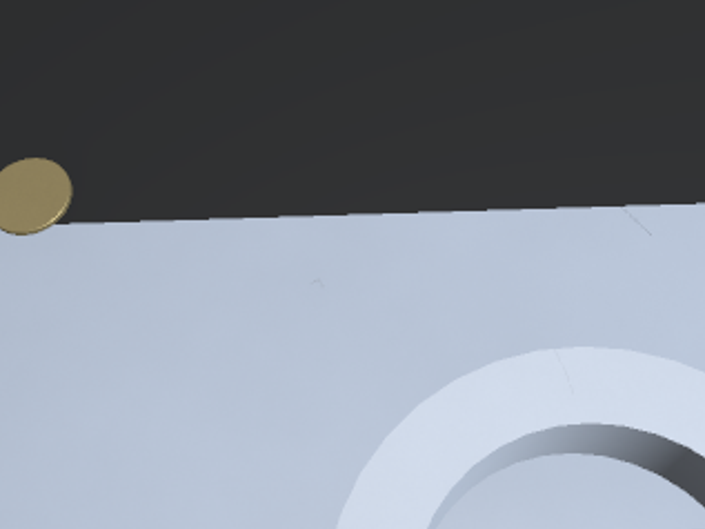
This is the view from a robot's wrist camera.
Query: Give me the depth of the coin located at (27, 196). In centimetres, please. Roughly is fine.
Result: 25 cm
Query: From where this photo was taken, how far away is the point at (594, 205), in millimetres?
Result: 242 mm
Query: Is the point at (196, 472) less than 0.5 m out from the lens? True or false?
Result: true
